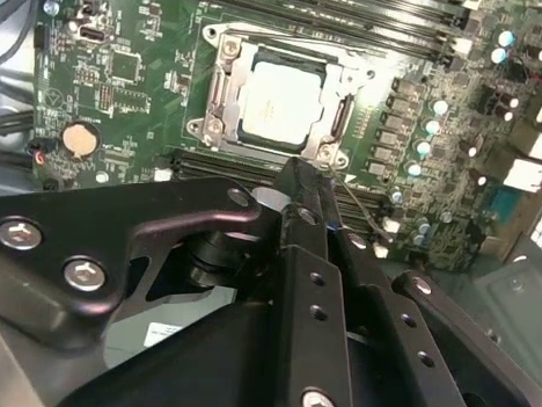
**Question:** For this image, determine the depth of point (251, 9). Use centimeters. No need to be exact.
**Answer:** 25 cm from the camera.

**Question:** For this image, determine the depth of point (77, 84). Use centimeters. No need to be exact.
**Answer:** 27 cm from the camera.

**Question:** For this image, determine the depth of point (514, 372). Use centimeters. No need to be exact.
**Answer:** 10 cm from the camera.

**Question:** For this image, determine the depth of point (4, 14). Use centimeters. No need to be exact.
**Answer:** 21 cm from the camera.

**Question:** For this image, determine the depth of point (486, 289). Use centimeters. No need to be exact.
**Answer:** 27 cm from the camera.

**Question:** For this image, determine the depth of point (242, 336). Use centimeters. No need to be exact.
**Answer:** 8 cm from the camera.

